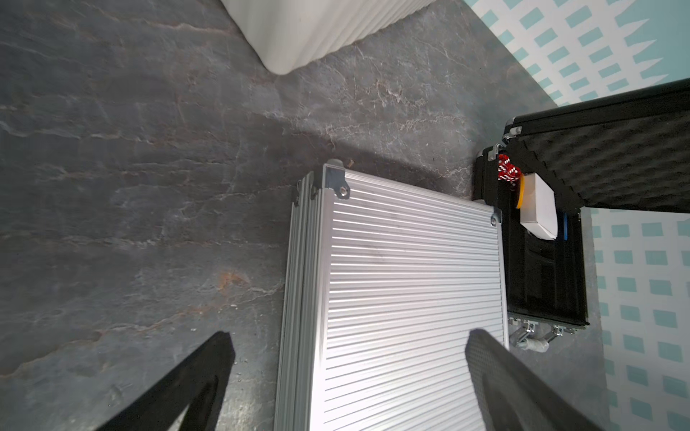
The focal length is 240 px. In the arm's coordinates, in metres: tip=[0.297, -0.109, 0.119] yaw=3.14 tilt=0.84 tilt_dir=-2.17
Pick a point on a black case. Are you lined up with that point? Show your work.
Black case: at (607, 148)
Where the gripper would land, going straight down: (302, 319)
Gap right in the image ≈ 0.355 m
Gap up in the image ≈ 0.152 m
Image right, in the arm's axes = (cos(yaw), sin(yaw)) = (cos(3.14), sin(3.14)) = (-1.000, 0.002)
Image up, in the arm's axes = (-sin(yaw), cos(yaw)) = (-0.002, -1.000)
Move = gap right × image right + gap up × image up = 0.355 × (-1.000, 0.002) + 0.152 × (-0.002, -1.000) = (-0.355, -0.151) m
Target = tip + move = (0.297, -0.109) + (-0.355, -0.151) = (-0.058, -0.260) m
Length of the move = √((-0.355)² + (-0.151)²) = 0.386 m
Lined up (within 0.02 m)? 0.386 ≥ 0.02, so no
